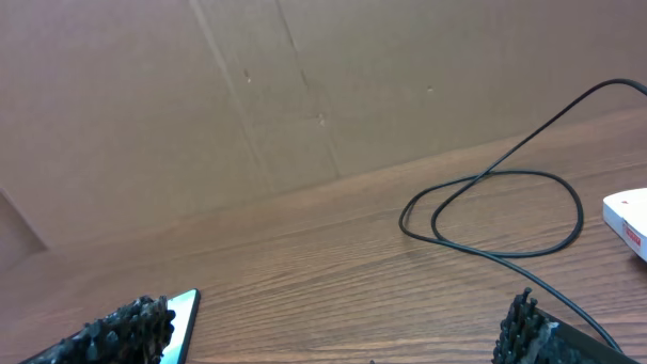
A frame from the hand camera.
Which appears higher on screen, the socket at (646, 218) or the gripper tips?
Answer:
The socket at (646, 218).
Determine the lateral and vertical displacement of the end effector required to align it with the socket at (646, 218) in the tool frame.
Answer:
Right: 240 mm; down: 60 mm.
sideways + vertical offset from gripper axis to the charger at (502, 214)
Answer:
Right: 190 mm; down: 122 mm.
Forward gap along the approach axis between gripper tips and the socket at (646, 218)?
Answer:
165 mm.
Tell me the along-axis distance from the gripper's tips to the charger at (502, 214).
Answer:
287 mm.
